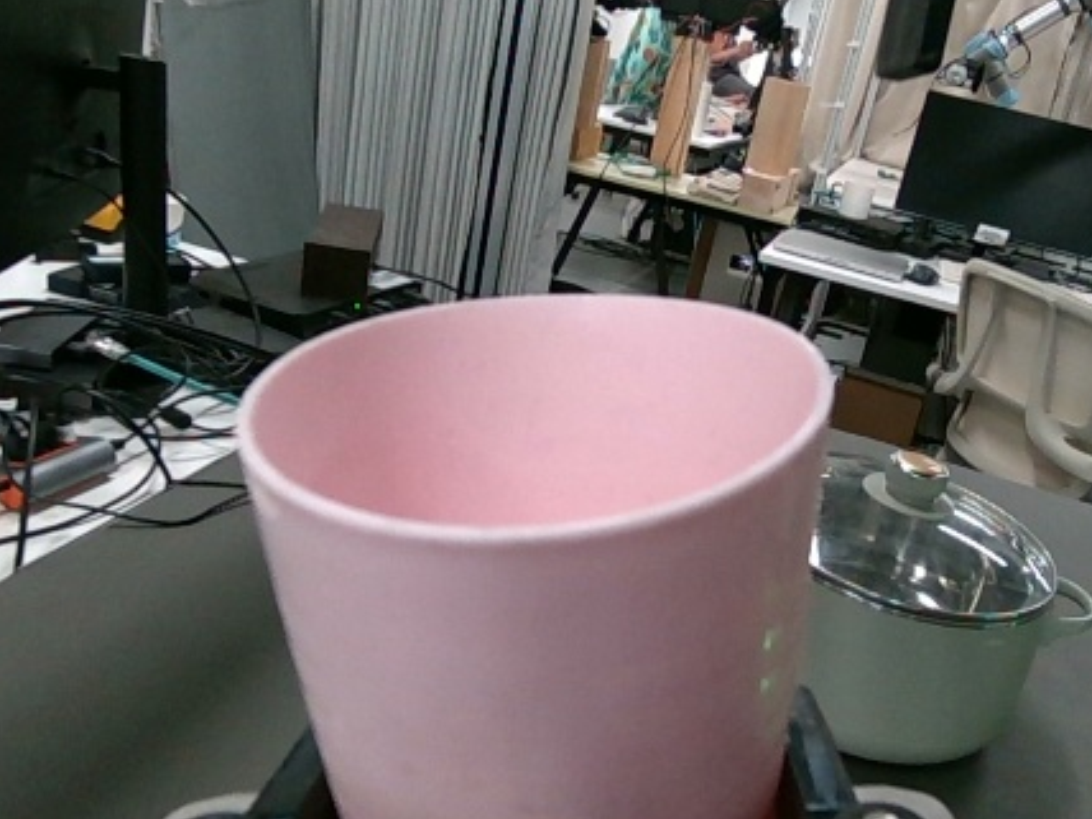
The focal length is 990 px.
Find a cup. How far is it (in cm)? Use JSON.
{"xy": [554, 575], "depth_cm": 8.6}
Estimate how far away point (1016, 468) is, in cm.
204.3
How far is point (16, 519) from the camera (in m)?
0.761
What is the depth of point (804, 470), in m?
0.101
